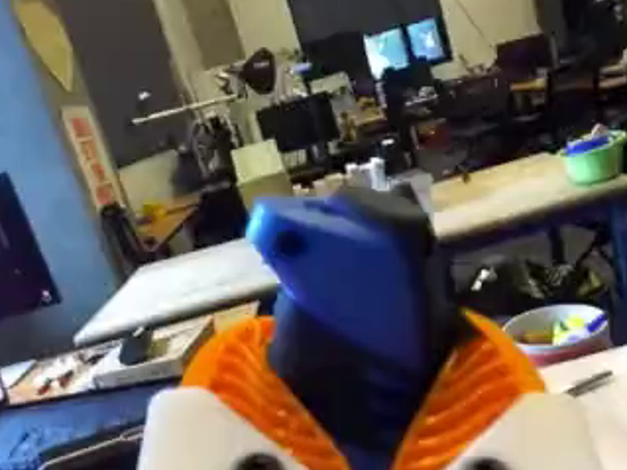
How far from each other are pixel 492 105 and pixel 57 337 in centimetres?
276.8

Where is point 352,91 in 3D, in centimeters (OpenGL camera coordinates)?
(26.6, 95.1, -481.3)

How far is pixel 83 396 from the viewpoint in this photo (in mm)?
1321

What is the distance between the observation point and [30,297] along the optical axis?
1.94 metres

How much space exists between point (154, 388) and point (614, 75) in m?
3.22

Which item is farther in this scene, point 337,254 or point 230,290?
point 230,290

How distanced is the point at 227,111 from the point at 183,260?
97.09 inches

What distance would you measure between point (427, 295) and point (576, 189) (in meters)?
1.68

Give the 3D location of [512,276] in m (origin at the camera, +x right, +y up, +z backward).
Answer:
(0.608, -0.127, -2.161)

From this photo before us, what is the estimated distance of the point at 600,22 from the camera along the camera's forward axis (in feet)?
14.68

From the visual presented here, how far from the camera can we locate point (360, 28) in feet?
18.58

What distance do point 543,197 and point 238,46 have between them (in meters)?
4.42

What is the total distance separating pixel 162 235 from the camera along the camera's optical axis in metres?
3.25

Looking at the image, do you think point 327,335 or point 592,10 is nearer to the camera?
point 327,335

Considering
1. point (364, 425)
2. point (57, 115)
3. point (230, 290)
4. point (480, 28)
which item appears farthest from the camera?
point (480, 28)

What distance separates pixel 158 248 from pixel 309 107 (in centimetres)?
138.7

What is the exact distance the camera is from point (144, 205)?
11.787 ft

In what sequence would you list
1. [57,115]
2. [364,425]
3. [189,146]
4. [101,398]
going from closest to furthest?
[364,425], [101,398], [57,115], [189,146]

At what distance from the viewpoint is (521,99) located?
13.742 feet

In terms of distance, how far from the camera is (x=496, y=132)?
4056 millimetres

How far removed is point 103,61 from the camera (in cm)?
347.3

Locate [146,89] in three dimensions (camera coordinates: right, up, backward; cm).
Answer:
(-89.5, 78.3, -399.2)

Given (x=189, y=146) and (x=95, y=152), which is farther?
(x=189, y=146)
